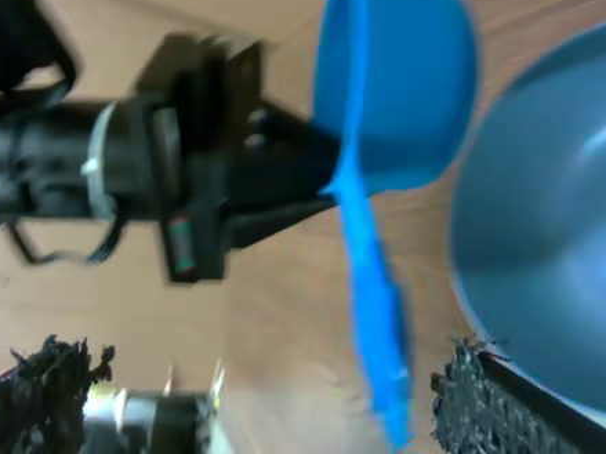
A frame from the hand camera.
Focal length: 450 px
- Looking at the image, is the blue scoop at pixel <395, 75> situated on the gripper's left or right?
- right
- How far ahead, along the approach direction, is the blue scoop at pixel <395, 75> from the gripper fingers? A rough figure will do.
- 3 in
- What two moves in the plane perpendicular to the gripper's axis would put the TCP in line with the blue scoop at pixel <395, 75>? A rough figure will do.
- 2 in right; 2 in up
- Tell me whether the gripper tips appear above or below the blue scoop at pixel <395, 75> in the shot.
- below
